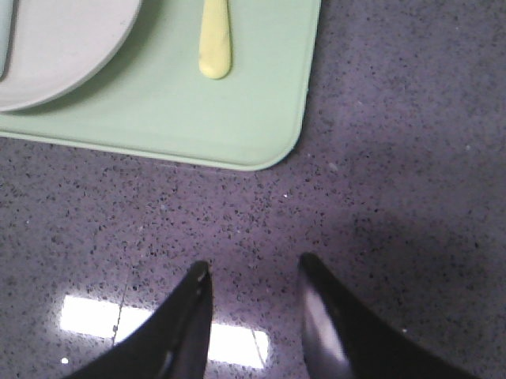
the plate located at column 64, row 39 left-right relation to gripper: Left
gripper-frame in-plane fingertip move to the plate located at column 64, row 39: 6in left, 3in up
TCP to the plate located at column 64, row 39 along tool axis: 8in
